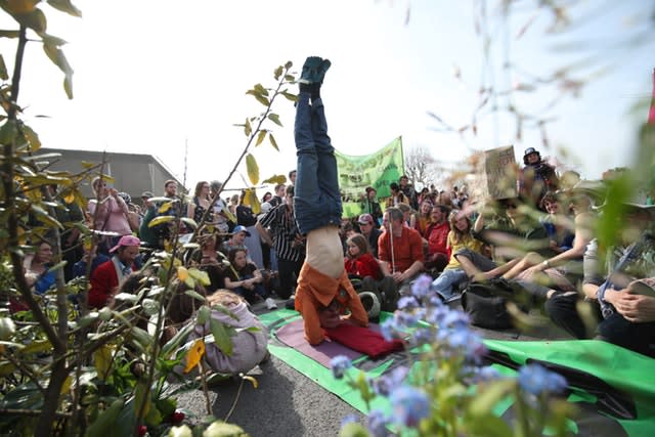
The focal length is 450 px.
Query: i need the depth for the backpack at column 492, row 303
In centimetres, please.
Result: Estimated at 289.0 centimetres.
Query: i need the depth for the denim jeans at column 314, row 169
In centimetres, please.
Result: Estimated at 268.2 centimetres.
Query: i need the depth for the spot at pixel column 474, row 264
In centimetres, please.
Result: Estimated at 344.6 centimetres.
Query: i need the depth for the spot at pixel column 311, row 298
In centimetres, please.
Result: Estimated at 282.2 centimetres.
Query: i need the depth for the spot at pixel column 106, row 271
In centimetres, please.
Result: Estimated at 280.3 centimetres.
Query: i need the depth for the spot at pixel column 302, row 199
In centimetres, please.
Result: Estimated at 270.9 centimetres.
